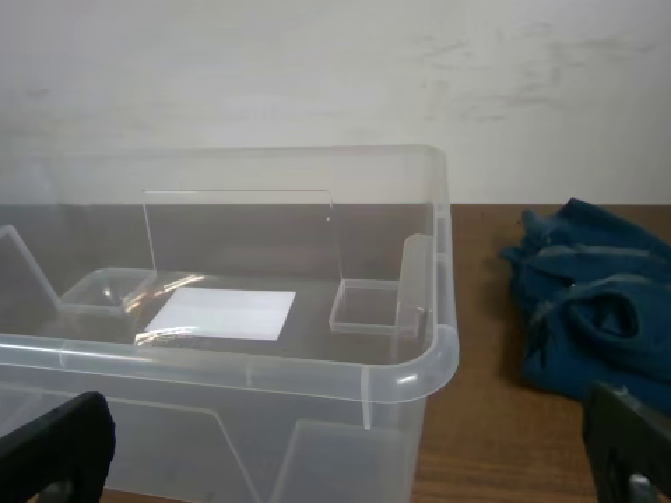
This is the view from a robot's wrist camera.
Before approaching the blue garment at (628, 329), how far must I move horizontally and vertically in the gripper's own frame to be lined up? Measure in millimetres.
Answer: 188 mm right; 92 mm down
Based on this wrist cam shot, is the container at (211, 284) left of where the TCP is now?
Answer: Yep
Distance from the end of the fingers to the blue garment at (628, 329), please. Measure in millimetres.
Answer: 268 mm
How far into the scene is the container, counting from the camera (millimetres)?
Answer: 468 mm
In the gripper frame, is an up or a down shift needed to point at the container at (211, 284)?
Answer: Down
